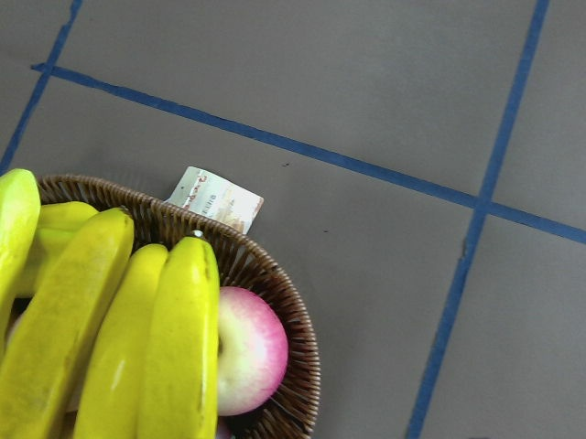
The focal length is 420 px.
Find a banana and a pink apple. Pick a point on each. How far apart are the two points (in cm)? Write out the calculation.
Banana: at (178, 406), depth ≈ 21.5 cm
Pink apple: at (253, 337), depth ≈ 26.4 cm
Gap across the image ≈ 3.9 cm
Depth gap = 26.4 − 21.5 = 4.9 cm
Total distance = √(gap across the image² + depth gap²) = √(3.9² + 4.9²) = 6.3 cm
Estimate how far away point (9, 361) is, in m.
0.241
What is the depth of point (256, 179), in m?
0.358
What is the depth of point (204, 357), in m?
0.224
